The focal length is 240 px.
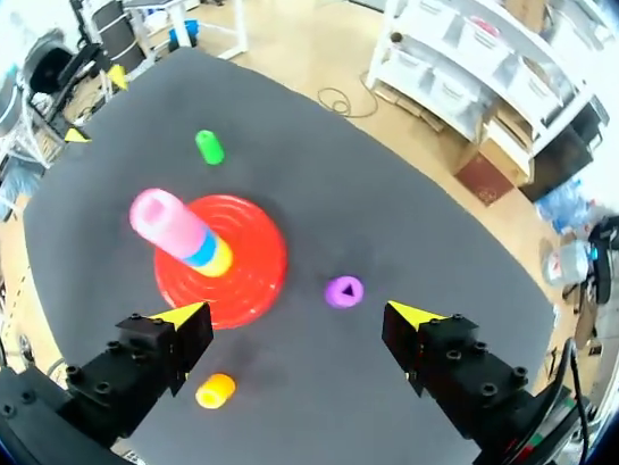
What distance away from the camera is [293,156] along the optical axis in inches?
13.47

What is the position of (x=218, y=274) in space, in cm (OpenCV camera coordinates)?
(-10.4, 4.9, 26.0)

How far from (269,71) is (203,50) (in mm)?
777

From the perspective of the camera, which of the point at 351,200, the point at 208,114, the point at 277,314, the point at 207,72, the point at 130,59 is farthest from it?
the point at 130,59

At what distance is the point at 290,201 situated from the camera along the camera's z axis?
0.320m

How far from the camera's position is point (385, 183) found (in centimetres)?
33.5

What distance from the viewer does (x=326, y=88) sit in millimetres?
1391

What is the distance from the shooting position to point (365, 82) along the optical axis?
1.430m

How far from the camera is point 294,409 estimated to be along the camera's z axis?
23.9 centimetres

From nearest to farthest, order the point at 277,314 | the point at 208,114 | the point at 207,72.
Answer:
the point at 277,314 < the point at 208,114 < the point at 207,72

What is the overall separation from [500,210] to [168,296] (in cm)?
167.4

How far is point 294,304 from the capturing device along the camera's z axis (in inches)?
11.09

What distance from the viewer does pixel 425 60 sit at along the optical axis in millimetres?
1023

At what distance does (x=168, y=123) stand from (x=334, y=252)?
377 mm

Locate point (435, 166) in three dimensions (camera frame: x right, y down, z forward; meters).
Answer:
(0.743, -0.380, 1.237)

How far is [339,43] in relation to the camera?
1.595 metres

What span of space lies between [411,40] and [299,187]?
4.703 ft

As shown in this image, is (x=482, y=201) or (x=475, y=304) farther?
(x=482, y=201)

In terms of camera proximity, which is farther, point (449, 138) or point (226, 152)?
point (449, 138)

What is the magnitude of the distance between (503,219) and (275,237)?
1.540m

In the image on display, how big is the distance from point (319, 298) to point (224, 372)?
0.509 ft

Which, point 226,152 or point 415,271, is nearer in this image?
point 415,271

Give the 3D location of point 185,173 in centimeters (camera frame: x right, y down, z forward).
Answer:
(-19.1, -9.0, 32.9)
